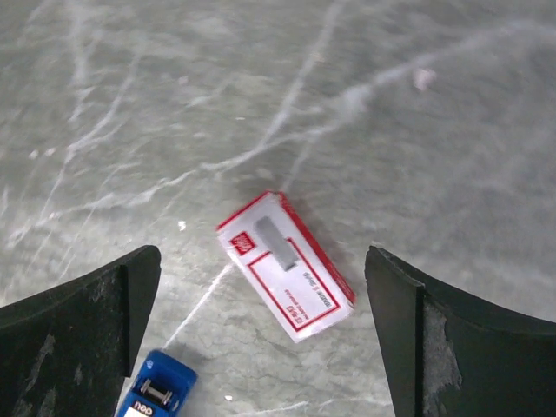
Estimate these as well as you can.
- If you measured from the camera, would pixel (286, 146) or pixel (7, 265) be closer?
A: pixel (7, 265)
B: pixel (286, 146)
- B
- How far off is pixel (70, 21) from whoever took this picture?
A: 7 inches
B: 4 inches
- A
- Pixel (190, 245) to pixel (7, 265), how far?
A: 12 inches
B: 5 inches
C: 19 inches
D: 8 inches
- B
